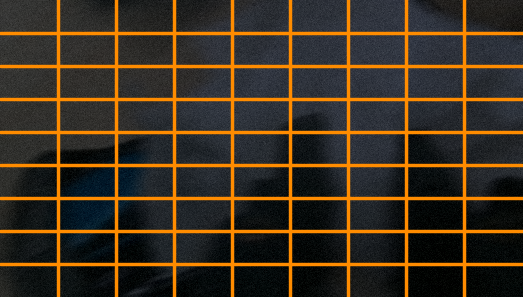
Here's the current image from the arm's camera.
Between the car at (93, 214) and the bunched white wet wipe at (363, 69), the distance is 79 mm.
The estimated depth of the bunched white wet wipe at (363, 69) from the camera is 97 mm.
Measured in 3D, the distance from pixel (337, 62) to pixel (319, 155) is 28 mm.
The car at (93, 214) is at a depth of 128 mm.
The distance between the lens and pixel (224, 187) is 109 mm.
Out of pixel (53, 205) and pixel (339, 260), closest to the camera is pixel (339, 260).
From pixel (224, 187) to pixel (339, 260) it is 34 mm.
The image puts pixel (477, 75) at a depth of 96 mm.
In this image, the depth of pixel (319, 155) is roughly 86 mm.
